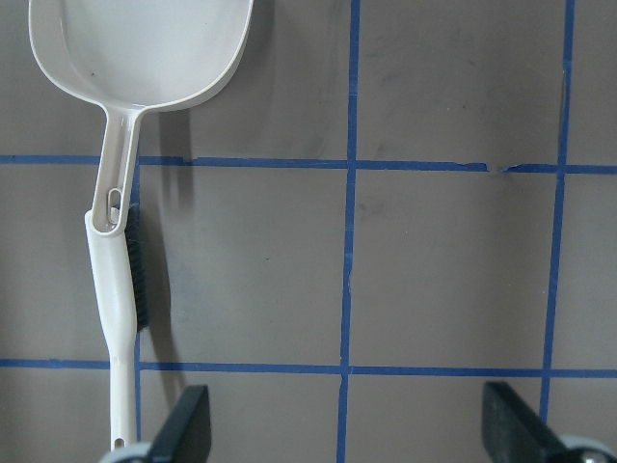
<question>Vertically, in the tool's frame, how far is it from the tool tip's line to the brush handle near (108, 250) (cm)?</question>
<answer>1.1 cm up.</answer>
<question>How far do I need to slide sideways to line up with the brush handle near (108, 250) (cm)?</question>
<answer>22.1 cm left.</answer>
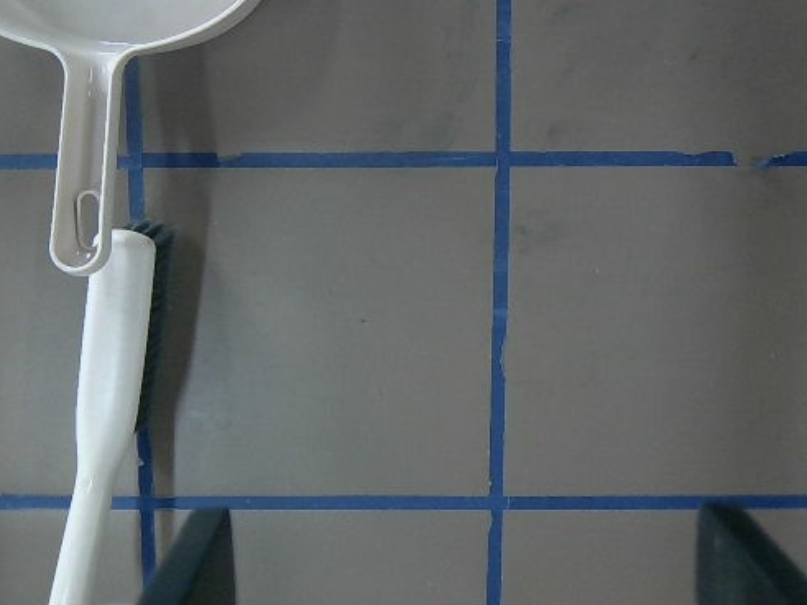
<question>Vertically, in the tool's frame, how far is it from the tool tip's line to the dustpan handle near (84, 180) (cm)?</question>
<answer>7.1 cm up.</answer>
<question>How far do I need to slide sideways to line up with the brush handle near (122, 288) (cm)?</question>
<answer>18.5 cm left.</answer>
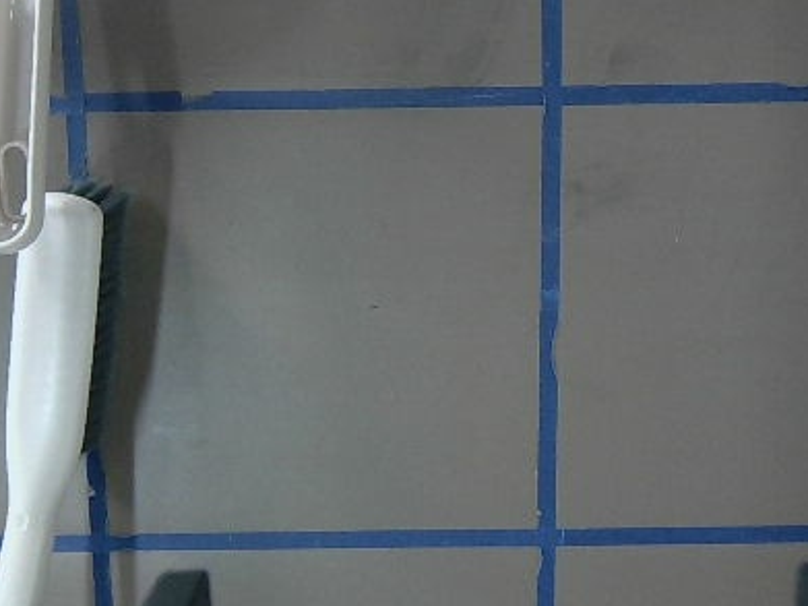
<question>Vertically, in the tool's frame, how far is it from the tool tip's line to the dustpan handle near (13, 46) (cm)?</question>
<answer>11.9 cm up.</answer>
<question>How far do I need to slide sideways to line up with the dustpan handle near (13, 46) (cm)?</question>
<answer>19.4 cm left.</answer>
